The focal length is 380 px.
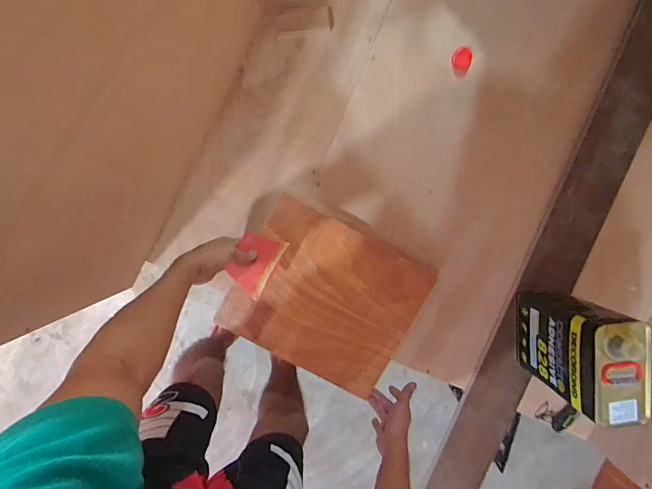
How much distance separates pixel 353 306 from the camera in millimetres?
795

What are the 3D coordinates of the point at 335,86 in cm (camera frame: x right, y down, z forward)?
(2.2, -32.0, 78.1)

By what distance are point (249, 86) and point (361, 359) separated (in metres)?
0.598

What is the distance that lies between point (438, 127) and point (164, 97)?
0.512m

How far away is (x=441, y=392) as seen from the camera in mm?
1251

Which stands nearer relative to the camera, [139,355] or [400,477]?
[139,355]

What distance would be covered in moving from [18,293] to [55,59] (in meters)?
0.275

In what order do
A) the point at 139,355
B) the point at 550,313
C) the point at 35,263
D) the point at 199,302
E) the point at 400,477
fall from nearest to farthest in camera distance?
the point at 139,355
the point at 35,263
the point at 400,477
the point at 550,313
the point at 199,302

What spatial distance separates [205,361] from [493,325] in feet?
1.993

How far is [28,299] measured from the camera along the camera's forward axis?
0.483 metres

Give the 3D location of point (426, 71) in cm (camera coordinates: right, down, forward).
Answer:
(20.5, -35.0, 77.5)

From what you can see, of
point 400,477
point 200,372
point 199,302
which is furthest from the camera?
point 199,302

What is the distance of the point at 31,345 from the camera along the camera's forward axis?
1231 millimetres

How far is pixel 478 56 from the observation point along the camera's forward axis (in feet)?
2.538

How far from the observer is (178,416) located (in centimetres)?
61.4

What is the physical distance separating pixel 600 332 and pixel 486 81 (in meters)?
0.514

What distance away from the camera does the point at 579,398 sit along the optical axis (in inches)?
24.50

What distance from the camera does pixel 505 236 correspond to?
31.33 inches

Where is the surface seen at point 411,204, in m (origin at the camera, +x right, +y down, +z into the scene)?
(0.183, -0.085, 0.808)

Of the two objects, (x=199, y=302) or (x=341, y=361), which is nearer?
(x=341, y=361)

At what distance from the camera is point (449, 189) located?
2.585 feet

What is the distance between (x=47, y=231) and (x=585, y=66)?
0.955 metres

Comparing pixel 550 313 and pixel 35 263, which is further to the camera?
pixel 550 313
